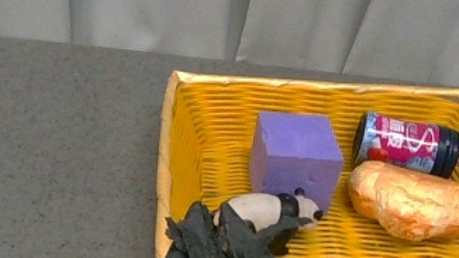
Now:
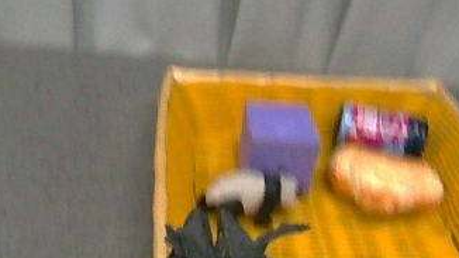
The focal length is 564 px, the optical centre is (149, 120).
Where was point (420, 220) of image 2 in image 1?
[452, 247]
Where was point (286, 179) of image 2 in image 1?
[304, 197]
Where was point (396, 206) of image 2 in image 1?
[426, 230]
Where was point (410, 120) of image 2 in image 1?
[440, 133]
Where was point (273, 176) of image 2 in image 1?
[290, 194]
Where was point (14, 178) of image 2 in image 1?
[2, 190]
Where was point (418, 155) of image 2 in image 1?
[450, 173]
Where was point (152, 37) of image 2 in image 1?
[155, 33]
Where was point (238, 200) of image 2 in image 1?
[251, 223]
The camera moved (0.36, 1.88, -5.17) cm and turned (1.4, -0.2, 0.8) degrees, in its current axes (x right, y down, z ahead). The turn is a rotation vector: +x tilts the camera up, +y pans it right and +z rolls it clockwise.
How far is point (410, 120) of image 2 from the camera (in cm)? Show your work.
Match in image 1: (440, 133)
Lens distortion: small
Without the rotation = (440, 133) rotated by (-1.4, 0.2, -0.8) degrees = (443, 143)
Disparity in x = 443 − 410 = 33 px
Pixels from centre = 443 − 149 = 294 px
Depth = (focal length × move right − pixels from centre × move ahead) ÷ disparity = (564 × 0.36 − 294 × (-5.17)) ÷ 33 = (203.04 − (-1519.98)) ÷ 33 = 1723.02 ÷ 33 = 52.2 cm
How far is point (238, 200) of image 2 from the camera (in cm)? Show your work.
Match in image 1: (251, 223)
Lens distortion: small
Without the rotation = (251, 223) rotated by (-1.4, 0.2, -0.8) degrees = (255, 236)
Disparity in y = 236 − 200 = 36 px
Pixels from centre = 236 − 120 = 116 px
Depth = (focal length × move down − pixels from centre × move ahead) ÷ disparity = (564 × 1.88 − 116 × (-5.17)) ÷ 36 = (1060.32 − (-599.72)) ÷ 36 = 1660.04 ÷ 36 = 46.1 cm
